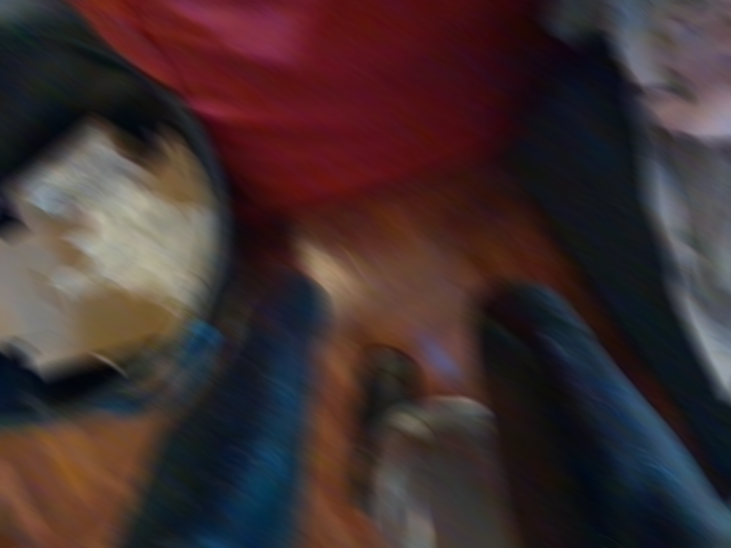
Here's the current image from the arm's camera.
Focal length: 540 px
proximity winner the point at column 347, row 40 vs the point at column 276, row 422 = point at column 276, row 422
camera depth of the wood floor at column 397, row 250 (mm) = 655
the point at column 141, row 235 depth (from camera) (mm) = 517
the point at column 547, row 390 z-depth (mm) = 70
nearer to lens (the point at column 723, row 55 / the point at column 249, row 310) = point at column 249, row 310
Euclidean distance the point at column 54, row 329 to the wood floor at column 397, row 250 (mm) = 373
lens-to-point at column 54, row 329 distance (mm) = 478
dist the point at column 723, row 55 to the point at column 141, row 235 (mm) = 474
